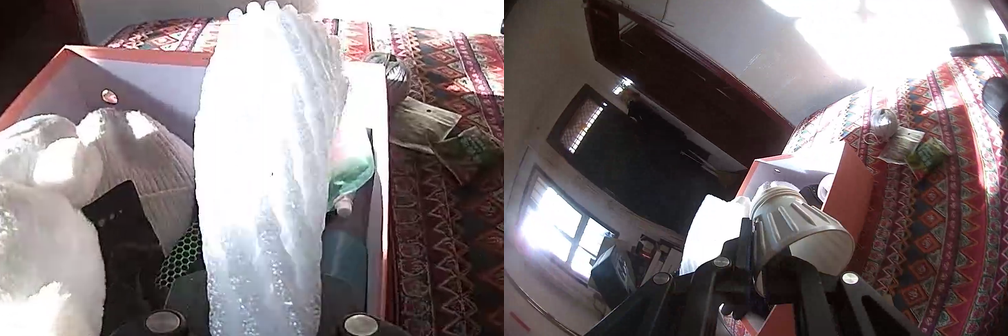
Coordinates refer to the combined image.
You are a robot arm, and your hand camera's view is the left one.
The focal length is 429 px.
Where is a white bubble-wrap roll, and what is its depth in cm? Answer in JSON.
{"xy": [270, 189], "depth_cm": 9.9}
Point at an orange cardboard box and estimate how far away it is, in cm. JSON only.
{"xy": [380, 189], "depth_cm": 25.4}
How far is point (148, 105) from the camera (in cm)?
43.4
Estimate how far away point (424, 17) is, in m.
0.73
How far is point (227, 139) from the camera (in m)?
0.11
